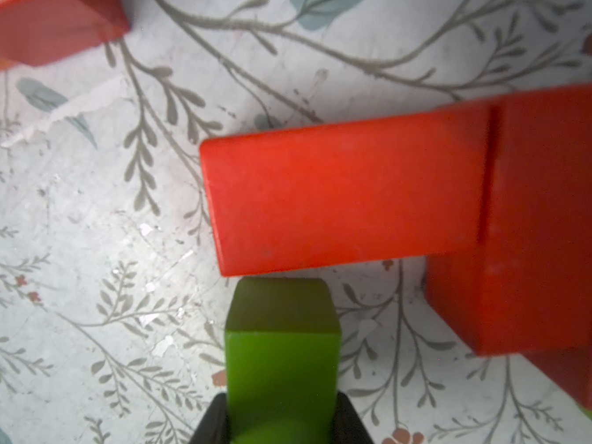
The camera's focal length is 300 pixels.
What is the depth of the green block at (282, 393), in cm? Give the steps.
True size ≈ 2.7 cm
Edge pixels: (227, 393), (335, 393)
Size in pixels = 335 - 227 = 108 px
Distance from the camera = focal length · true size / size in pixels = 300 · 2.7 / 108 = 7.5 cm
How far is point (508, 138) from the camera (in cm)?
6.1
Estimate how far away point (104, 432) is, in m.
0.120
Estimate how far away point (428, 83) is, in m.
0.084
